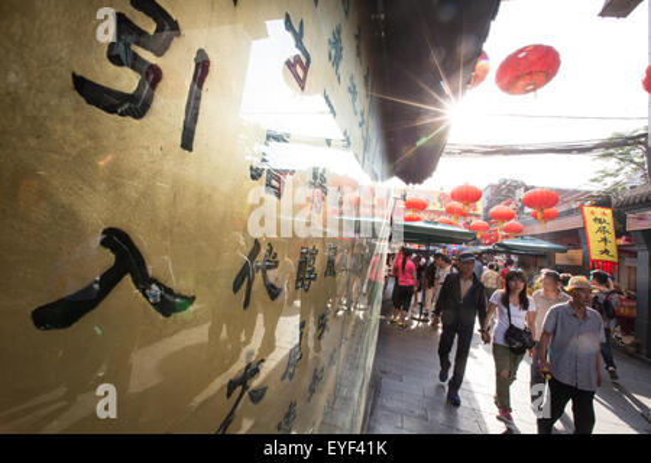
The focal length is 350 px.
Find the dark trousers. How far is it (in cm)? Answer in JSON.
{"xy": [460, 352], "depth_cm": 393.9}
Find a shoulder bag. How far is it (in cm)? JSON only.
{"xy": [518, 337], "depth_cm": 350.8}
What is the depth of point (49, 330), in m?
0.912
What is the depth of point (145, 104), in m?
1.003
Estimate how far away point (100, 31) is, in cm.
94.5
